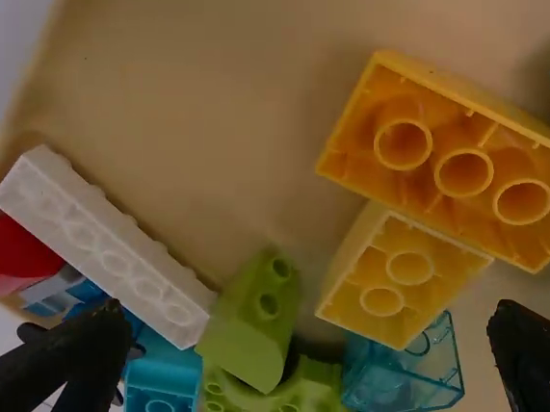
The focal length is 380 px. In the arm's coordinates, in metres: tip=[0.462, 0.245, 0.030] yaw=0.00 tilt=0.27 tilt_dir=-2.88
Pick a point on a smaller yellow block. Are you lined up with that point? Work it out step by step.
Smaller yellow block: at (421, 301)
Going straight down, the gripper lands at: (338, 222)
Gap right in the image ~ 0.030 m
Gap up in the image ~ -0.012 m
Image right, in the arm's axes = (cos(yaw), sin(yaw)) = (cos(0.00), sin(0.00)) = (1.000, 0.000)
Image up, in the arm's axes = (-sin(yaw), cos(yaw)) = (0.000, 1.000)
Move = gap right * image right + gap up * image up = 0.030 * (1.000, 0.000) + (-0.012) * (0.000, 1.000) = (0.030, -0.012) m
Goal = tip + move = (0.462, 0.245) + (0.030, -0.012) = (0.492, 0.233) m
Distance to move = sqrt(0.030**2 + (-0.012)**2) = 0.032 m
Lined up (within 0.02 m)? 0.032 >= 0.02, so no
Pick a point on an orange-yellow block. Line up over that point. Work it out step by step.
Orange-yellow block: at (442, 191)
Going straight down, the gripper lands at: (338, 222)
Gap right in the image ~ 0.029 m
Gap up in the image ~ 0.030 m
Image right, in the arm's axes = (cos(yaw), sin(yaw)) = (cos(0.00), sin(0.00)) = (1.000, 0.000)
Image up, in the arm's axes = (-sin(yaw), cos(yaw)) = (0.000, 1.000)
Move = gap right * image right + gap up * image up = 0.029 * (1.000, 0.000) + 0.030 * (0.000, 1.000) = (0.029, 0.030) m
Goal = tip + move = (0.462, 0.245) + (0.029, 0.030) = (0.491, 0.275) m
Distance to move = sqrt(0.029**2 + 0.030**2) = 0.042 m
Lined up to begin with (within 0.02 m)? 0.042 >= 0.02, so no
